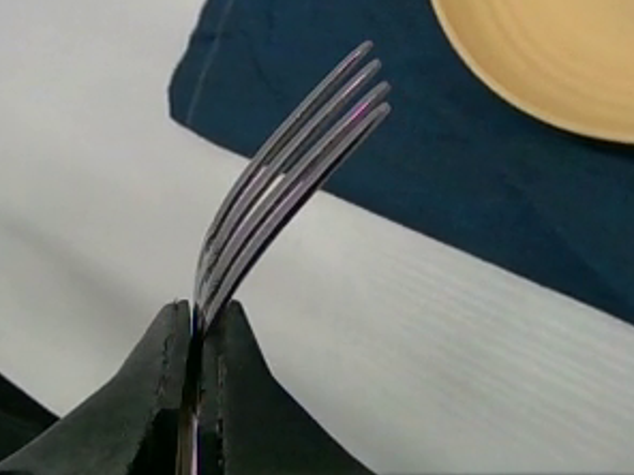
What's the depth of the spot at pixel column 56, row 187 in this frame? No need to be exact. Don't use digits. Twenty inches.
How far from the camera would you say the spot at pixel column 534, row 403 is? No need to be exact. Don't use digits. Thirteen inches.
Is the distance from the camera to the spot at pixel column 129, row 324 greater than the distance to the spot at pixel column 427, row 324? Yes.
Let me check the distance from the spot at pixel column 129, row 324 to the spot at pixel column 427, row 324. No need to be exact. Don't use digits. Seven inches.
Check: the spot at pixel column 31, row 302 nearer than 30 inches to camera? Yes.
